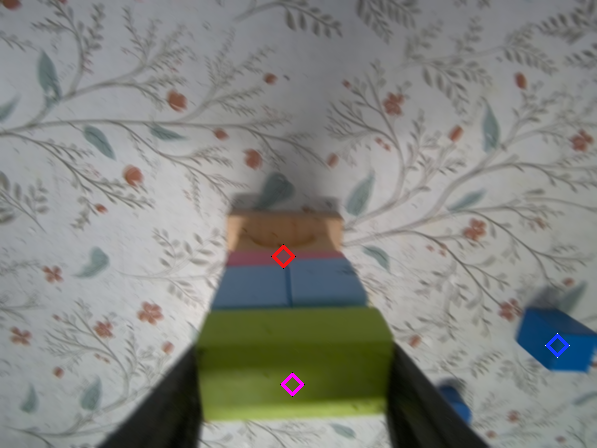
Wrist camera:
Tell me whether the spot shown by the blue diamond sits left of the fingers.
no
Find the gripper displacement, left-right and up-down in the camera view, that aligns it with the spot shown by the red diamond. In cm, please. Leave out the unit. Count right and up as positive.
-0.5, +0.5
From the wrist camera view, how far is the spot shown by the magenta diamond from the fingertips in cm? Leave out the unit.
1.2
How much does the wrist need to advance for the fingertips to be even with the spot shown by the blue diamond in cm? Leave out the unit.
6.3
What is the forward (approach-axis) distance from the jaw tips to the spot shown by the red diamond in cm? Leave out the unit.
4.8
